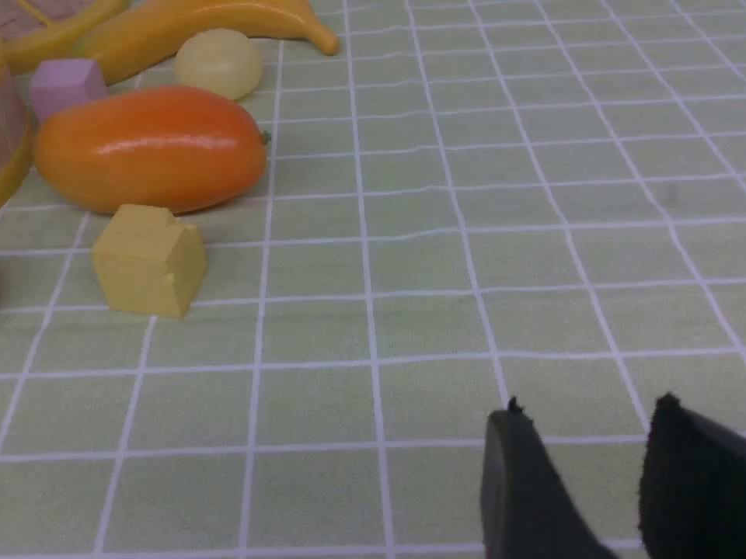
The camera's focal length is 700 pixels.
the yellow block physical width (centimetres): 5.2
